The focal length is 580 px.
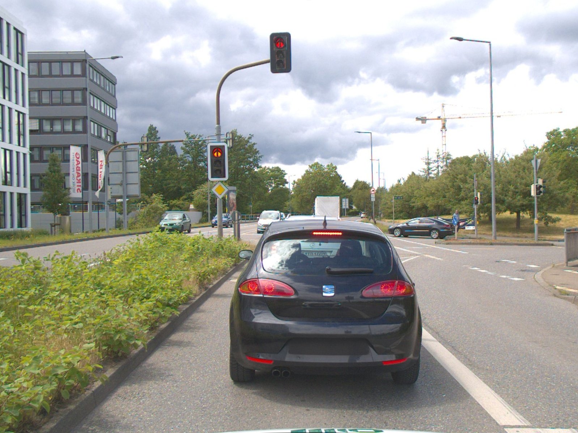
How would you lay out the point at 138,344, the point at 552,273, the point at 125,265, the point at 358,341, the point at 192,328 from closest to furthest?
the point at 358,341
the point at 138,344
the point at 192,328
the point at 125,265
the point at 552,273

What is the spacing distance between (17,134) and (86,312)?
168 ft

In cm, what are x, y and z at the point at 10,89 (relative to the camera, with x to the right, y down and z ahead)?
(-2439, -1059, 5177)

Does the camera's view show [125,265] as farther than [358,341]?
Yes

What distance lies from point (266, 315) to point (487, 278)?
10946 mm

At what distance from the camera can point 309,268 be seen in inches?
210

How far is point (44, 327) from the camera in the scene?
593cm

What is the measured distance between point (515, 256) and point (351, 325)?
18.4 metres

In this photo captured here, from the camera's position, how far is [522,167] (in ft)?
153

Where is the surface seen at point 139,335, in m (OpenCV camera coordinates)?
(-1.43, 1.09, 5.66)

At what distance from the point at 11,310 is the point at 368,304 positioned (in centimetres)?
408

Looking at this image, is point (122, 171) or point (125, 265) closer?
point (125, 265)

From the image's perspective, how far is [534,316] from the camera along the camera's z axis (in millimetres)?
8912

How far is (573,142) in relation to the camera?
62.3 meters

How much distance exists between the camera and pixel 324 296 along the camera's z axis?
4774 millimetres

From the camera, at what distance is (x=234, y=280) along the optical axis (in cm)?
1331

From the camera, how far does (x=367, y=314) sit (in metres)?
4.73

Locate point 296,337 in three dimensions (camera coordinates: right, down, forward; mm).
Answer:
(65, 948, 4773)

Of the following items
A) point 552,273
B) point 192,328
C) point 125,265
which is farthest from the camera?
point 552,273

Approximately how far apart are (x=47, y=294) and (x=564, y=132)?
66024 millimetres

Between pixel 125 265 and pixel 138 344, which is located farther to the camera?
pixel 125 265

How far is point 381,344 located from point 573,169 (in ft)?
211

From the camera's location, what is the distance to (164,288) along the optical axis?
26.5ft
